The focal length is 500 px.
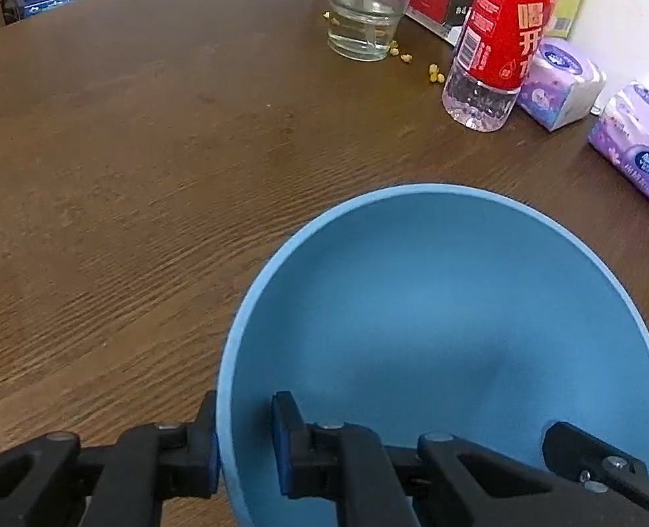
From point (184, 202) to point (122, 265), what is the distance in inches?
2.49

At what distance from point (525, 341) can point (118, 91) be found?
371 millimetres

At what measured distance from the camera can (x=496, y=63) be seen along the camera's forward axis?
36.5cm

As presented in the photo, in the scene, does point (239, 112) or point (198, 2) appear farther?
point (198, 2)

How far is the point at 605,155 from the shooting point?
1.448ft

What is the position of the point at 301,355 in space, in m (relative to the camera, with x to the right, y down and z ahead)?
(-0.007, 0.031, 0.167)

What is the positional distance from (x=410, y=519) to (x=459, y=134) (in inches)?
15.66

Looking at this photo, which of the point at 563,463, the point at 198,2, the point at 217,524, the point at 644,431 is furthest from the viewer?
the point at 198,2

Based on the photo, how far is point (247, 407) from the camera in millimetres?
132

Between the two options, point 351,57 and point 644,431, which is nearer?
point 644,431

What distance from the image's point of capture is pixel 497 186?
38.6 centimetres

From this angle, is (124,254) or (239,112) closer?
(124,254)

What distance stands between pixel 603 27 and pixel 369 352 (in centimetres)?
50.0

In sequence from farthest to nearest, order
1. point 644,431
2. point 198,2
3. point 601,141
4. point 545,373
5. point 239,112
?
1. point 198,2
2. point 601,141
3. point 239,112
4. point 545,373
5. point 644,431

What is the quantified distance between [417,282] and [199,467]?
0.116m

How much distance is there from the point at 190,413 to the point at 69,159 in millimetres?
216

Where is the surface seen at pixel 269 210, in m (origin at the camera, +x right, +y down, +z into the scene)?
(-0.036, -0.035, 0.329)

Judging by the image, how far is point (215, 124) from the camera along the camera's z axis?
0.374 meters

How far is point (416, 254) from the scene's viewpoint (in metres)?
0.179

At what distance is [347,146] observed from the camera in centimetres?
38.1

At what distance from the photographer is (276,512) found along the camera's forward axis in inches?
5.40

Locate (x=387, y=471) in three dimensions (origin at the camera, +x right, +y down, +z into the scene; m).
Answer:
(0.012, 0.037, 0.083)

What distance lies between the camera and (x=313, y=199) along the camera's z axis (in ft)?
1.122
